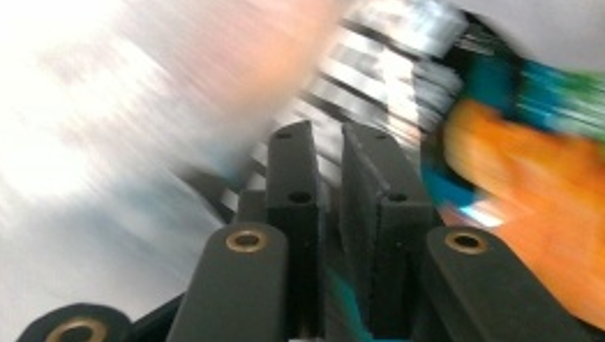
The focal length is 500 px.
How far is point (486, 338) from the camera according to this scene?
0.06 m

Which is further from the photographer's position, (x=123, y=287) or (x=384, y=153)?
(x=123, y=287)

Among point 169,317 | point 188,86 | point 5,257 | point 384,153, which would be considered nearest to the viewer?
point 169,317

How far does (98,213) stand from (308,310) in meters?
0.14

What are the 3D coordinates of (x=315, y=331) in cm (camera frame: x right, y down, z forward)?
(0.2, 2.9, 8.9)

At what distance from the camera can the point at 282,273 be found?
6.9cm

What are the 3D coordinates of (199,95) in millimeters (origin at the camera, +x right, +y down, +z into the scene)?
(-46, -34, 225)

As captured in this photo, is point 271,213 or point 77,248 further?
point 77,248

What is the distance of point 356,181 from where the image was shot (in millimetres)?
97

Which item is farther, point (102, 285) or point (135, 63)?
point (135, 63)

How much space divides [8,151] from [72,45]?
0.06 m

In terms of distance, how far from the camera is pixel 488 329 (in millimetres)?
57

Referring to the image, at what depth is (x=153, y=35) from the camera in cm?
23.7

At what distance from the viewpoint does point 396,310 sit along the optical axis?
8.6 centimetres

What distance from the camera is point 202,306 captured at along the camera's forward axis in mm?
61

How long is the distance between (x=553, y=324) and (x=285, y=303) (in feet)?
0.10

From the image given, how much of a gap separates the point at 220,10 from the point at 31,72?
9.3 centimetres

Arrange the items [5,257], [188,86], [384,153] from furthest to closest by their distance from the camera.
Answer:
[188,86], [5,257], [384,153]

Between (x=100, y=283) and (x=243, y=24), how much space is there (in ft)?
0.45

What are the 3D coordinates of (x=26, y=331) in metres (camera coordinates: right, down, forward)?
(-0.034, 0.019, 0.059)

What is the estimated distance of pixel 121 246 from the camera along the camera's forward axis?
0.19 metres

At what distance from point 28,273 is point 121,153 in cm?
5.8

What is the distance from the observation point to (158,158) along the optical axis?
0.686 ft
